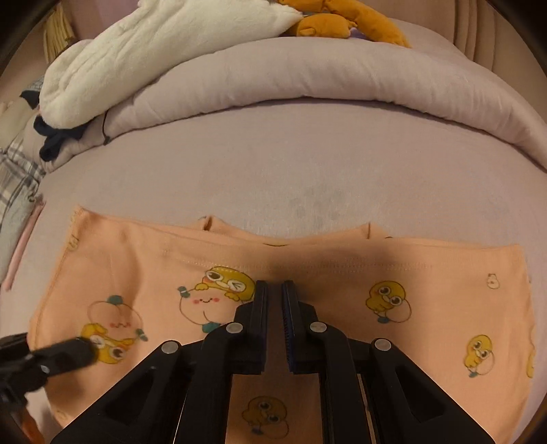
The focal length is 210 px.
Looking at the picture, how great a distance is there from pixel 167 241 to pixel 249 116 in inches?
7.40

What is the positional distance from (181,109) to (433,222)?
1.106 ft

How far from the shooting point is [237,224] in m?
0.164

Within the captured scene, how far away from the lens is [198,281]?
0.142 metres

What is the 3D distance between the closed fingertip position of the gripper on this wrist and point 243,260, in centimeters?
3.1

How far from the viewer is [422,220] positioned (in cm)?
13.6

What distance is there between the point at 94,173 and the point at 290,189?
36.5cm

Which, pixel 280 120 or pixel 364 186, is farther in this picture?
pixel 280 120

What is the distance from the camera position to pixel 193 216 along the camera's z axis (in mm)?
177

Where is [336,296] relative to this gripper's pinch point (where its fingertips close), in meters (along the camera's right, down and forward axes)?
(0.037, -0.001, -0.011)

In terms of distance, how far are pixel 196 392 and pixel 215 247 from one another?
0.351 feet

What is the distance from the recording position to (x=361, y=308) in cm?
11.2

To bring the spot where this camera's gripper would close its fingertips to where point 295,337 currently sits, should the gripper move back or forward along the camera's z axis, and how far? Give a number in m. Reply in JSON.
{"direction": "back", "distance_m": 0.053}

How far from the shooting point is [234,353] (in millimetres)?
70

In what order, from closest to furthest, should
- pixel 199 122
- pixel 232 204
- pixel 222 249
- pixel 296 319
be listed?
pixel 296 319 → pixel 222 249 → pixel 232 204 → pixel 199 122

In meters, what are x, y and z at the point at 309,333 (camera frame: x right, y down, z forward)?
(0.014, 0.037, 0.075)

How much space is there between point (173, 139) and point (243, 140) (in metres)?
0.118

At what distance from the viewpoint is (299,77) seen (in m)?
0.196

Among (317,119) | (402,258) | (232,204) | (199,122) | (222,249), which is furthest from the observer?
(199,122)

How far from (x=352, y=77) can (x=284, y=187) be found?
16.5 centimetres

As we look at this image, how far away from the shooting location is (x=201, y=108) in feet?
0.810

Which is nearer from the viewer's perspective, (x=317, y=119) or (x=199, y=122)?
(x=317, y=119)

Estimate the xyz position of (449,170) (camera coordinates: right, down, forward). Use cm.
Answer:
(18.3, -6.8, 15.4)

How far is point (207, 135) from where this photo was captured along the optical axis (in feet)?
0.781

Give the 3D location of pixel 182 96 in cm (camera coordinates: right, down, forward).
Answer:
(-13.0, -20.5, 23.9)

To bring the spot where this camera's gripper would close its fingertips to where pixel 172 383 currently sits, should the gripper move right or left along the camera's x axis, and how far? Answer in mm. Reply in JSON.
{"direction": "left", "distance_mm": 34}

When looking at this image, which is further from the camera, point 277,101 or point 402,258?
point 277,101
